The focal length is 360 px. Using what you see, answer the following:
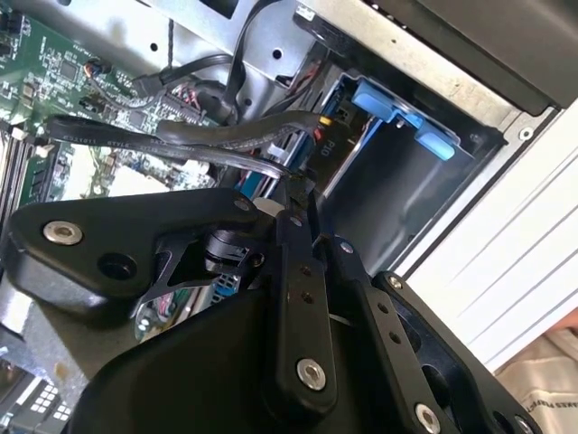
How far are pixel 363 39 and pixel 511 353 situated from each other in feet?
1.435

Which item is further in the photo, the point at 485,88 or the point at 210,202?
the point at 485,88

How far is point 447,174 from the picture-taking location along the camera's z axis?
170 millimetres

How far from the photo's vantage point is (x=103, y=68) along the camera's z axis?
0.263 meters

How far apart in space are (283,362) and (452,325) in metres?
0.393

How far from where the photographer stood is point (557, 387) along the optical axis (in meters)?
0.521

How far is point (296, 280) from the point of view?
3.41 inches

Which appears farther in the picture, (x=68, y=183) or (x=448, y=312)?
(x=448, y=312)

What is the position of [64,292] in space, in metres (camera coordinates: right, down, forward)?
(-0.040, 0.014, 0.063)

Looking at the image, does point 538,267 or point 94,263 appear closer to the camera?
point 94,263

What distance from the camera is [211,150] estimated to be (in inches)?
5.78

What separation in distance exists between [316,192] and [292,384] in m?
0.103

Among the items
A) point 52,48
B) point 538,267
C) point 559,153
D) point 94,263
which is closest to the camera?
point 94,263

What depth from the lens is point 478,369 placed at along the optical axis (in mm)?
89

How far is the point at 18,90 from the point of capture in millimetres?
280

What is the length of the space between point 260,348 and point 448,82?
0.362 feet

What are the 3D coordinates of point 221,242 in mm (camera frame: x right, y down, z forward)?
(-19, 8, 103)

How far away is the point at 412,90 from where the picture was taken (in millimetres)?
137

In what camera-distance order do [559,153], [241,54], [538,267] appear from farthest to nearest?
[538,267] > [559,153] > [241,54]

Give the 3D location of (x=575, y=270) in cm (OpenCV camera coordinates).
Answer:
(29.1, 5.5, 35.7)

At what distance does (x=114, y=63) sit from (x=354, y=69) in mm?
215

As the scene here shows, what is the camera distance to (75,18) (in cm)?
26.6

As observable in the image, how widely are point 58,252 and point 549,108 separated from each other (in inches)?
6.20
